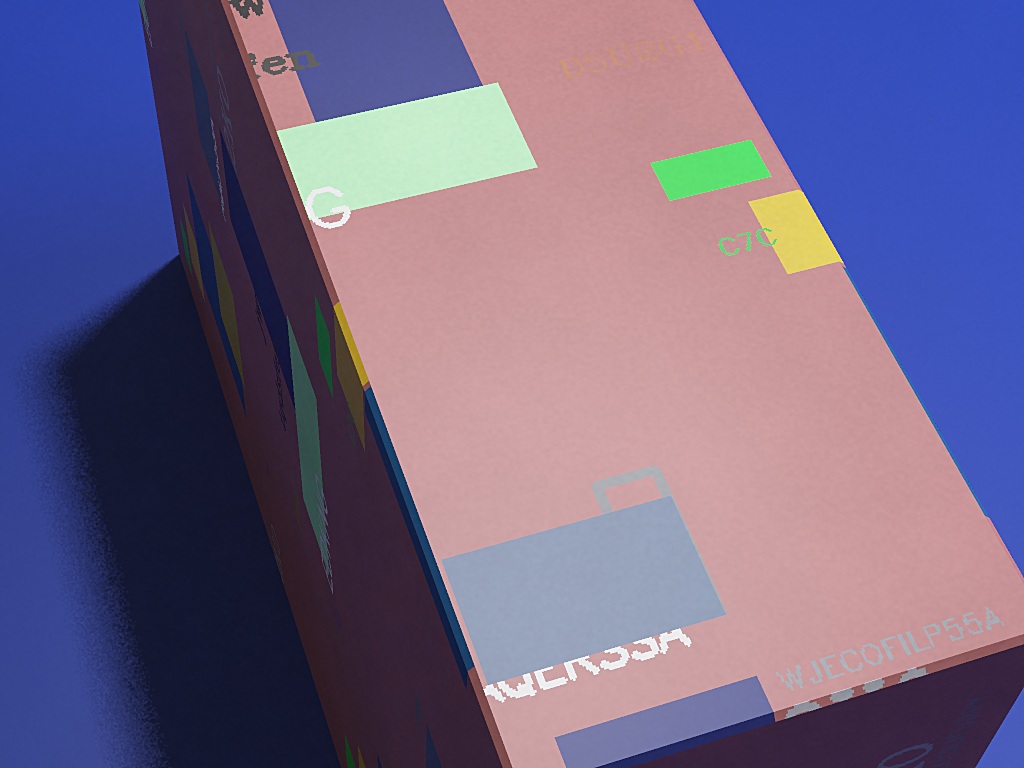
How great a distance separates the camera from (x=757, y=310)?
0.737 feet

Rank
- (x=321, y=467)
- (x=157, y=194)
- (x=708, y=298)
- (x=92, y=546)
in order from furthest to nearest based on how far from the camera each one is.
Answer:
(x=157, y=194) > (x=92, y=546) > (x=321, y=467) > (x=708, y=298)

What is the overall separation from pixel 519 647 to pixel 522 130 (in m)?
0.075

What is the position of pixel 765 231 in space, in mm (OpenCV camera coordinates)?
(32, -19, 232)

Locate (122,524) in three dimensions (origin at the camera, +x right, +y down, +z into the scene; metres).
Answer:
(-0.084, 0.030, 0.399)

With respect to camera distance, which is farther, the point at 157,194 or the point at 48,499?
the point at 157,194

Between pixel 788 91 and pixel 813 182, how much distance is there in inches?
1.25

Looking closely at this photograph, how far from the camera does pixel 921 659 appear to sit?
7.79 inches

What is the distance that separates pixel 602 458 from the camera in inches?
8.31

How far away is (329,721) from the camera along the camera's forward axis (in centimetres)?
36.7

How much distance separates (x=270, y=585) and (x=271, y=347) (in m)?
0.105

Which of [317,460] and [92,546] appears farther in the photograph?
[92,546]

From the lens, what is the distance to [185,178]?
37.4 centimetres

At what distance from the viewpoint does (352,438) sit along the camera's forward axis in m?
0.235

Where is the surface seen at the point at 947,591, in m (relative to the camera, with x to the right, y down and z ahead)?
(0.048, 0.023, 0.203)

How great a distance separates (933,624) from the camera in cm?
20.0

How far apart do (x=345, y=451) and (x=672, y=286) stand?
50 mm

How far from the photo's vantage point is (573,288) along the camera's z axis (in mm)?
225

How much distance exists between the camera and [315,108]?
24.1 centimetres

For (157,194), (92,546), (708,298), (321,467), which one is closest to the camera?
(708,298)

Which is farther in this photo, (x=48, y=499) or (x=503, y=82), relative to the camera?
(x=48, y=499)

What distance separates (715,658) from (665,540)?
0.015m

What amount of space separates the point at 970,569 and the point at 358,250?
0.082 metres
